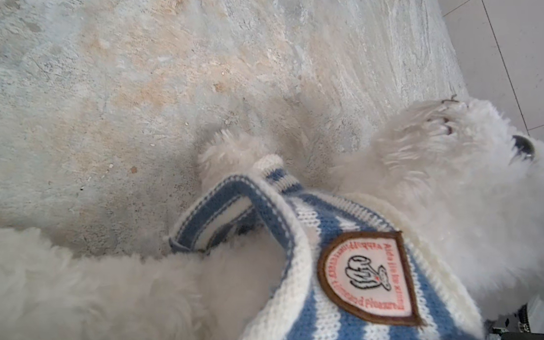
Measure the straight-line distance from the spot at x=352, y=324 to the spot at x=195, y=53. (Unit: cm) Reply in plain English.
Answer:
Measured point to point, the spot at x=352, y=324 and the spot at x=195, y=53 are 18.6 cm apart.
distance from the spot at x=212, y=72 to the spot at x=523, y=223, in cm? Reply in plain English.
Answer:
distance from the spot at x=212, y=72 to the spot at x=523, y=223 is roughly 19.4 cm
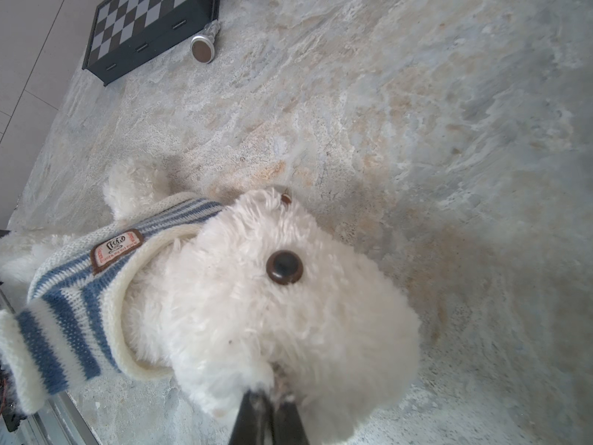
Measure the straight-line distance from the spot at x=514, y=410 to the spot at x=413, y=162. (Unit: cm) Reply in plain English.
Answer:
Measured point to point, the spot at x=514, y=410 and the spot at x=413, y=162 are 14.9 cm apart.
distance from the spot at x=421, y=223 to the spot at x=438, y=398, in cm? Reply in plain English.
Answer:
distance from the spot at x=421, y=223 to the spot at x=438, y=398 is roughly 10.2 cm
